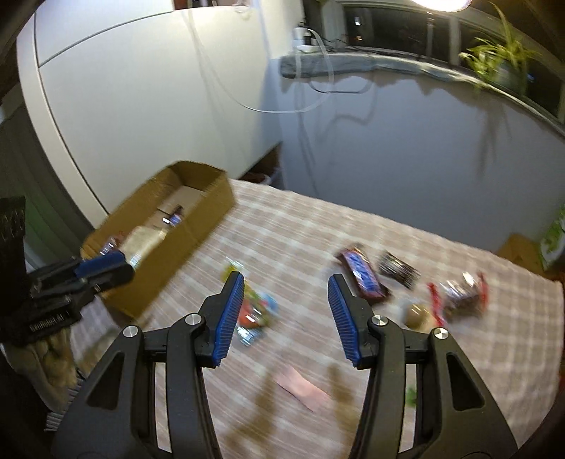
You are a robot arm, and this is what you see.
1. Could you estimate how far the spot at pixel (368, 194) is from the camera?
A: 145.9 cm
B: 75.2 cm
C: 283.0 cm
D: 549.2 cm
B
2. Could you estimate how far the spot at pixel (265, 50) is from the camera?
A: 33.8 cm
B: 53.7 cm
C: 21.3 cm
B
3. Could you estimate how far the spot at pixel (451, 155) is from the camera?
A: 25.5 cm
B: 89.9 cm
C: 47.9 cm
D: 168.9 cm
C
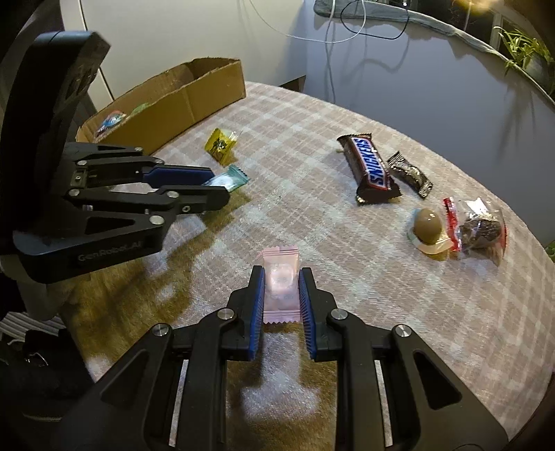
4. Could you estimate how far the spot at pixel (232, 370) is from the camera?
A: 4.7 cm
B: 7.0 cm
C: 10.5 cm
C
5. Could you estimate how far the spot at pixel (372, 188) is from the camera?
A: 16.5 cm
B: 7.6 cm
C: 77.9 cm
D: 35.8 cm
A
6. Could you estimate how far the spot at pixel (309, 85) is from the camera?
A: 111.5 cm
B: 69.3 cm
B
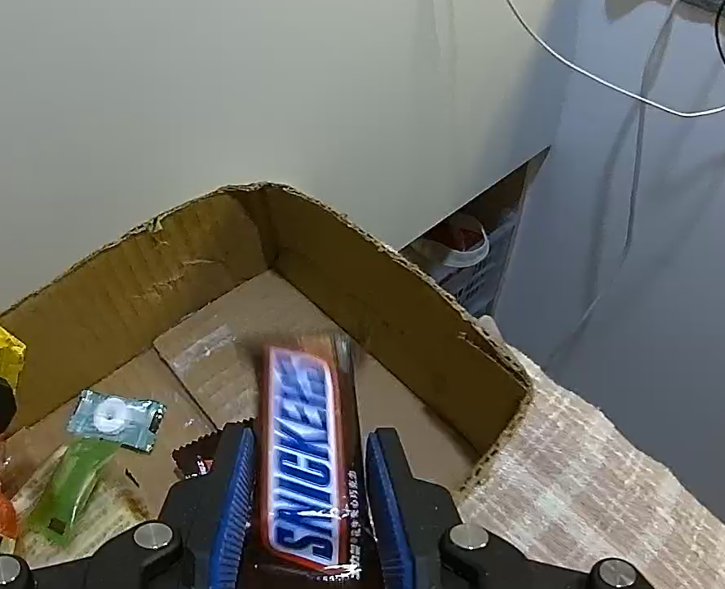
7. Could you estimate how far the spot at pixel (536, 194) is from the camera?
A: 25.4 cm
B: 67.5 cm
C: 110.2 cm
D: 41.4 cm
B
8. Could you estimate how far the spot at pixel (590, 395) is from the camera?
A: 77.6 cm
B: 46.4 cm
A
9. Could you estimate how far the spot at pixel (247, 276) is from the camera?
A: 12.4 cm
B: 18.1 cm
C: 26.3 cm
C
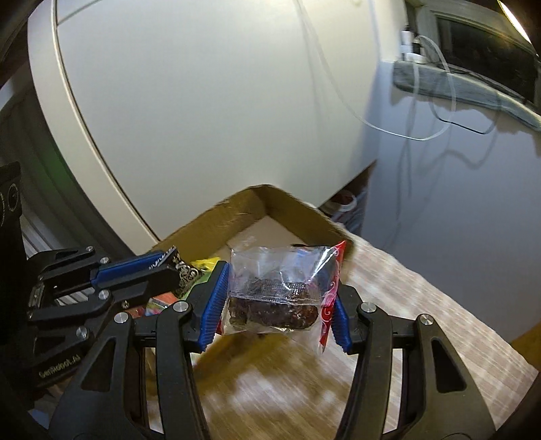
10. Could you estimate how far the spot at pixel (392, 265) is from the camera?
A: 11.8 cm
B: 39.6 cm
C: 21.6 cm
C
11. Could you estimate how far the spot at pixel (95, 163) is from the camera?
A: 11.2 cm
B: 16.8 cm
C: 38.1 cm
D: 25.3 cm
B
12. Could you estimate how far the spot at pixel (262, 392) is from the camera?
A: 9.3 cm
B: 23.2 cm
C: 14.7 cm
C
